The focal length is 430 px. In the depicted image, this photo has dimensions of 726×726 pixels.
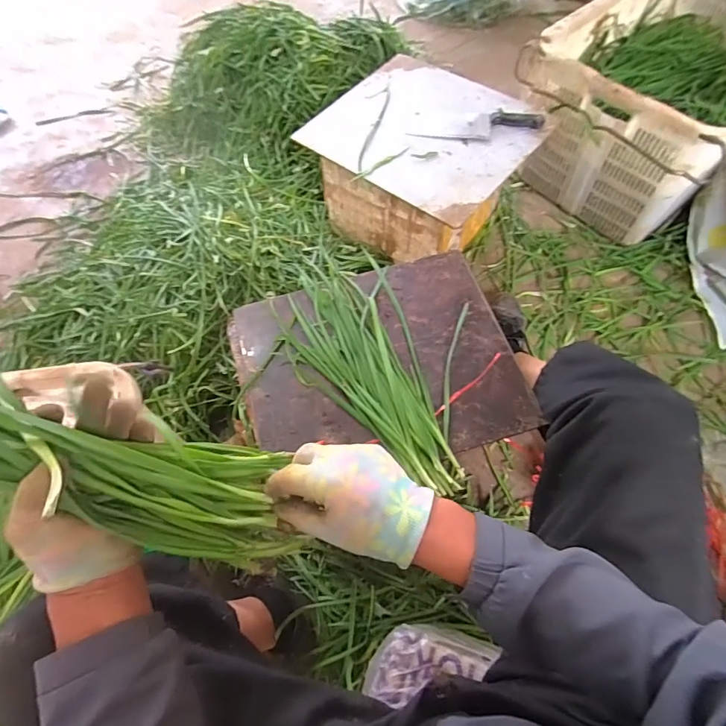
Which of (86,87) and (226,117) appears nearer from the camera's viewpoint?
(226,117)

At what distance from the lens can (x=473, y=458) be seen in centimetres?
93.2

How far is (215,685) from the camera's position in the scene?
39.7 cm

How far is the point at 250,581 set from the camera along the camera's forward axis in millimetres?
769

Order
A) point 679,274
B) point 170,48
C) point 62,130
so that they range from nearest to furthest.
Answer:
1. point 679,274
2. point 62,130
3. point 170,48

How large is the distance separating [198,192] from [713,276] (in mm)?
1330

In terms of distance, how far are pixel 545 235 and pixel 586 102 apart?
32.1 centimetres

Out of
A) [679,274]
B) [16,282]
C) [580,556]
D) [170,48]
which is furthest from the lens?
[170,48]

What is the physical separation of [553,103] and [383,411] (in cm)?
84.8

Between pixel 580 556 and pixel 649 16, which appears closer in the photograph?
pixel 580 556

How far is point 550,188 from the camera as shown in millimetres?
1158

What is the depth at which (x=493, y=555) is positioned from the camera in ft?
1.106

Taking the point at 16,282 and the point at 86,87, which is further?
the point at 86,87

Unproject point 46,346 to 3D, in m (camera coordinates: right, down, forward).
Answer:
(-0.803, -0.041, 1.086)

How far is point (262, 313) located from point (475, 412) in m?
0.409

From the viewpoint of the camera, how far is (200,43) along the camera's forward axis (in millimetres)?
1326

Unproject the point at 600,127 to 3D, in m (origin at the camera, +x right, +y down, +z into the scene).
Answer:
(0.507, -0.504, 0.914)

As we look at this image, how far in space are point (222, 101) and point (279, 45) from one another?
0.780 feet

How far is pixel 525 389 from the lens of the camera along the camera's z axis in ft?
2.297

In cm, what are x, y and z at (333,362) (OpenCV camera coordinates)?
(-5.0, -0.1, 72.0)

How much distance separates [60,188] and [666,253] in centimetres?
180.2

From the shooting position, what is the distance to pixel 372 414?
66.9 centimetres

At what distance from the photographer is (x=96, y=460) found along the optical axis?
1.064ft
